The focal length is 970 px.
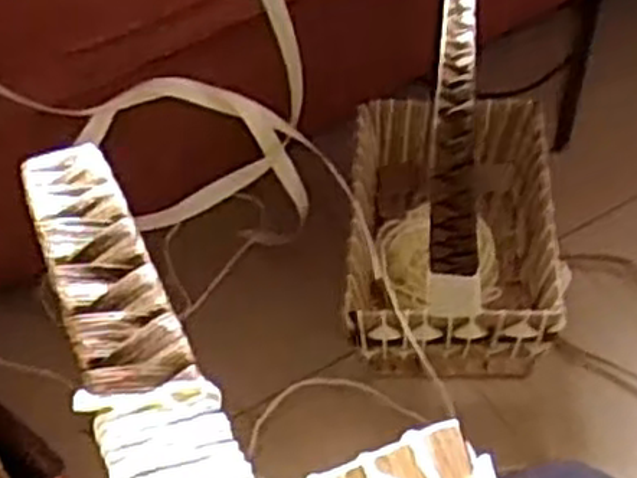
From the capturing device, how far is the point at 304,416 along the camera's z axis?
108.6 centimetres

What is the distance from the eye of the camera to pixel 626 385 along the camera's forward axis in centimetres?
109.8

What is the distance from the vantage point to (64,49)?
0.947 m

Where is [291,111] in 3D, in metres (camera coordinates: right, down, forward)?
(-0.027, -0.135, 1.036)

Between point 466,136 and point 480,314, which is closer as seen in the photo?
point 466,136

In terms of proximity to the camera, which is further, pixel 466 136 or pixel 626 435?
pixel 626 435

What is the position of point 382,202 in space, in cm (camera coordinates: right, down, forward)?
(8.9, -5.0, 132.8)

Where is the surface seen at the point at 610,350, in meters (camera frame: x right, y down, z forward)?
(0.377, 0.144, 1.221)

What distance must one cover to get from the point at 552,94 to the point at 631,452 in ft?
2.137

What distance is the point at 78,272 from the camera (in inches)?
16.54

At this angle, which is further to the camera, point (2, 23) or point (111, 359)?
point (2, 23)

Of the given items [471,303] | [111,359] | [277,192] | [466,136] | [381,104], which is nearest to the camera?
[111,359]

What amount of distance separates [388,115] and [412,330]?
368 millimetres

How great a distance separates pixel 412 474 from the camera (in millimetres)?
373

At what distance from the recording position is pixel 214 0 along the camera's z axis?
3.219 feet

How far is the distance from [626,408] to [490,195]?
358mm

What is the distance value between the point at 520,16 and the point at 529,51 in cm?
14.8

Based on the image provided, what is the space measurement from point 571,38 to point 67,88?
2.900ft

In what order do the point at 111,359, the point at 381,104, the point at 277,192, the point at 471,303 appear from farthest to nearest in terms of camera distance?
the point at 381,104, the point at 277,192, the point at 471,303, the point at 111,359

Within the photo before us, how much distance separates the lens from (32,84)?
0.963m

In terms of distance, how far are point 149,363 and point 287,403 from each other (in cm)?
70.5

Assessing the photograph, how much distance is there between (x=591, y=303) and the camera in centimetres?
125.3

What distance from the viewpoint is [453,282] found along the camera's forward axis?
96.6 centimetres
